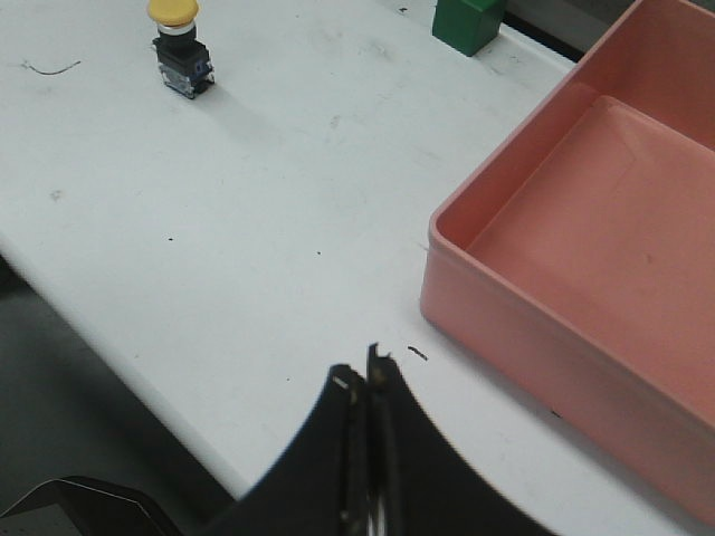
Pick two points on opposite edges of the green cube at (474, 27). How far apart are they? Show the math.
Physical span ≈ 6.2 cm
Opposite edges: (432, 27), (498, 27)
Span in pixels = 498 - 432 = 66 px
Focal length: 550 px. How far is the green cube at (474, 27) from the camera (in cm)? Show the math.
Distance from the camera = focal length * physical span / span in pixels = 550 * 6.2 / 66 = 51.7 cm
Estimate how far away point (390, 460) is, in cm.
7.6
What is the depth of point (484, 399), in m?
0.352
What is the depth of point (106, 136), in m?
0.443
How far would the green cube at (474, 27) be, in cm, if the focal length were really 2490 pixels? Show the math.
Distance from the camera = focal length * physical span / span in pixels = 2490 * 6.2 / 66 = 233.9 cm
